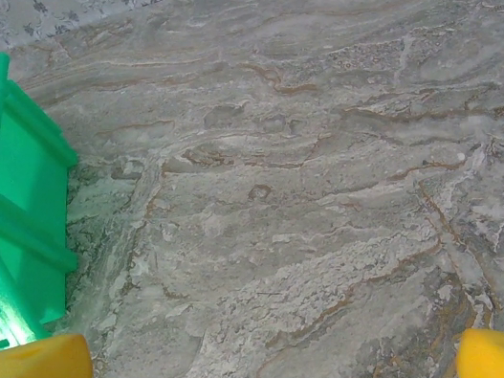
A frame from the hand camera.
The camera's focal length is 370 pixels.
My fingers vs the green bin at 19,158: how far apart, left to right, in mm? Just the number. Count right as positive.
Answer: -153
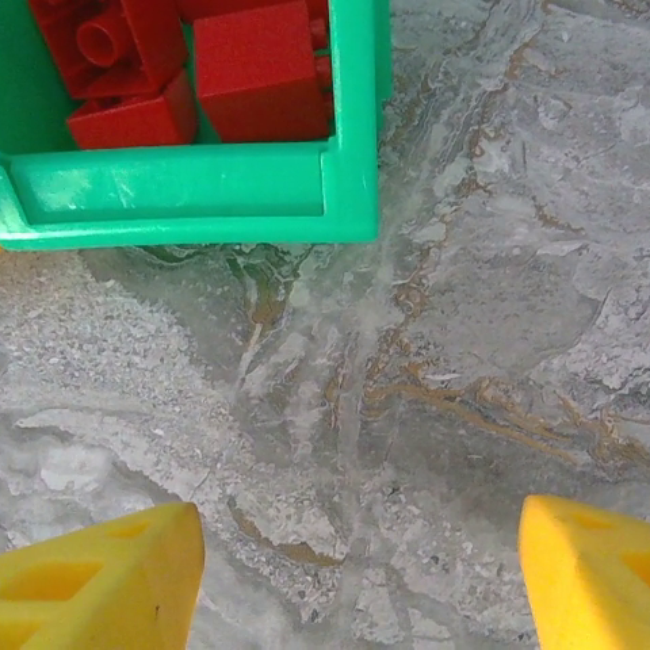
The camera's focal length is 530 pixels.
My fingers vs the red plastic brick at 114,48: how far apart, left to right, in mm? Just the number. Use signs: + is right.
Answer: -83
